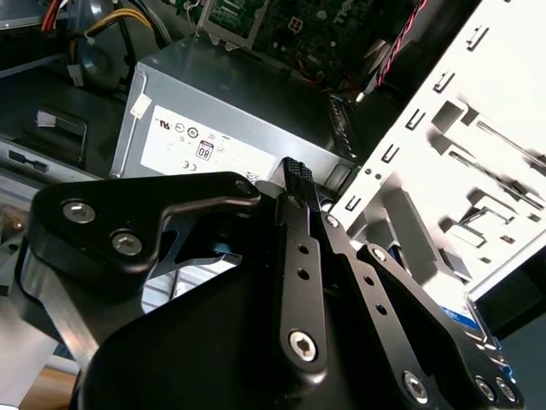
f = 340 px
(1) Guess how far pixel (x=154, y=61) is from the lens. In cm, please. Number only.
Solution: 19.3
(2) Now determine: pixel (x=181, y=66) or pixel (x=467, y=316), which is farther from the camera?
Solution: pixel (x=467, y=316)
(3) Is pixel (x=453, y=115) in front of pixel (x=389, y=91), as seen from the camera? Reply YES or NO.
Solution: NO
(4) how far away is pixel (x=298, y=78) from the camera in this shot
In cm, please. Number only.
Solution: 31.5
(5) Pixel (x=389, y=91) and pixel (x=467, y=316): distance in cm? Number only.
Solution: 28.5
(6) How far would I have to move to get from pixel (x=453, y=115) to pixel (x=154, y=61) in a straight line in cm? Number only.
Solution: 26.0
